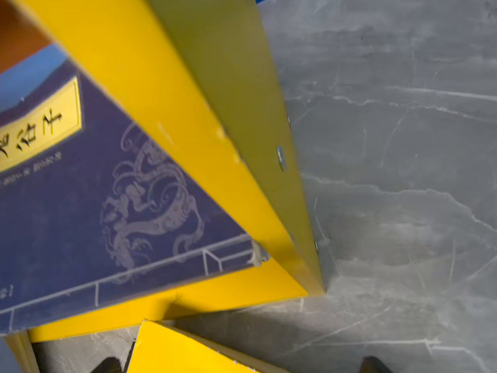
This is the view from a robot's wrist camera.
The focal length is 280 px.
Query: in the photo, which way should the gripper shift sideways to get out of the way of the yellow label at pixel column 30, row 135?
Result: Right
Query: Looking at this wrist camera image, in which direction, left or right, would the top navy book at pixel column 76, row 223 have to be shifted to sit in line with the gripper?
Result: Right
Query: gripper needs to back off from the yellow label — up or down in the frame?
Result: Down
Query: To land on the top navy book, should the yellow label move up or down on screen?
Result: Down
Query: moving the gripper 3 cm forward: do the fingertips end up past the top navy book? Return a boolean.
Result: False
